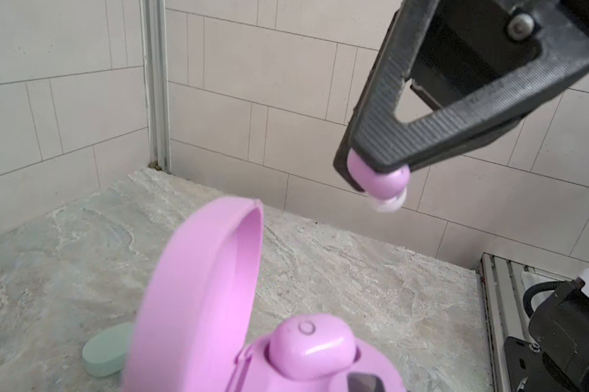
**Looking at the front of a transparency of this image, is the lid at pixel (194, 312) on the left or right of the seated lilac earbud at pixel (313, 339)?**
left

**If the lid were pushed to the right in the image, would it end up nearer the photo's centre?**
yes

